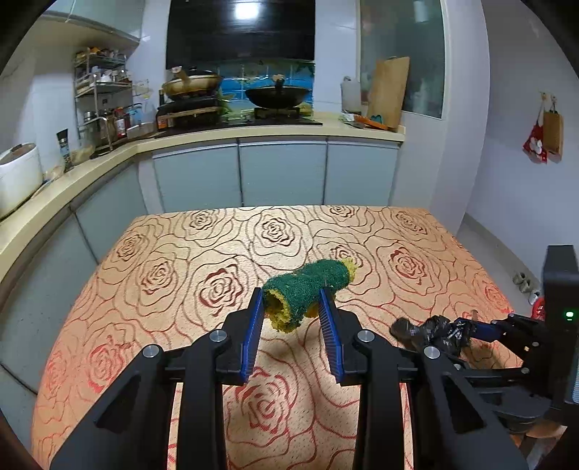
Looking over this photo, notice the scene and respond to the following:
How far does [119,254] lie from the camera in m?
0.302

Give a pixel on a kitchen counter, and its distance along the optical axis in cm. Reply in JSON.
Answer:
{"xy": [217, 137], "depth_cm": 76.5}

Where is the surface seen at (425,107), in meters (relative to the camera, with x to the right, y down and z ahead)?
(0.579, -0.565, 0.692)

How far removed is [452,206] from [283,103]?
933mm

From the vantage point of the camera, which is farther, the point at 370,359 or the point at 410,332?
the point at 410,332

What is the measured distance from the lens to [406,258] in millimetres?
307

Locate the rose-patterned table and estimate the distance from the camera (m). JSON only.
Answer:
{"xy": [181, 268], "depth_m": 0.284}

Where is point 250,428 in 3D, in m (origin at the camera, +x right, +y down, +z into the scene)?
(-0.031, 0.150, 0.129)

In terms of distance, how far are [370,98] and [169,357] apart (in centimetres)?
136.0

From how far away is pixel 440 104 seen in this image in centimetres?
59.4

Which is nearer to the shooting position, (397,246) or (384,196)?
(397,246)

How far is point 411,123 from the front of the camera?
0.797 m

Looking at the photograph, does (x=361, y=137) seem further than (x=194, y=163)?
Yes

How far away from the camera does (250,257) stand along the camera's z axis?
1.008 feet

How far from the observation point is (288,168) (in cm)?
89.0

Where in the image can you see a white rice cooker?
(18, 174)

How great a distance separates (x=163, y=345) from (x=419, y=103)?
3.732ft

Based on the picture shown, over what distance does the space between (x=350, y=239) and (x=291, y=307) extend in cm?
26.1

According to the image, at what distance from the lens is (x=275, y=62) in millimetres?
1028

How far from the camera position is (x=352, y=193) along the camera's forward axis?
1014 millimetres
